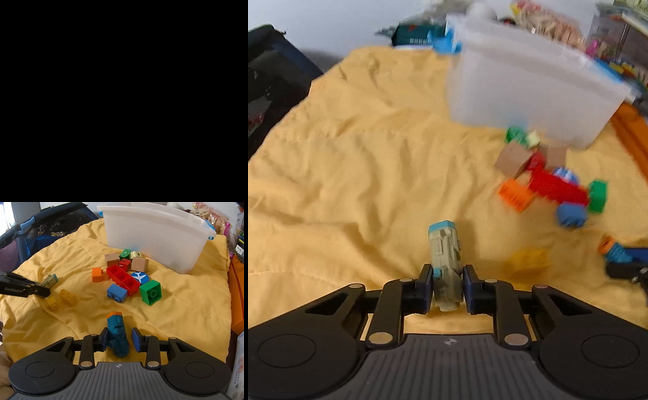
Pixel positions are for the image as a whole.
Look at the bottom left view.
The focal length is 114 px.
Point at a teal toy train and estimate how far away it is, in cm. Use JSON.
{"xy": [118, 336], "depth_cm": 12.0}
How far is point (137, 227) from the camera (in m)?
0.198
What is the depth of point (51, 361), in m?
0.051
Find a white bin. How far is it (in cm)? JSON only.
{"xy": [160, 235], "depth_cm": 19.0}
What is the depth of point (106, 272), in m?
0.232
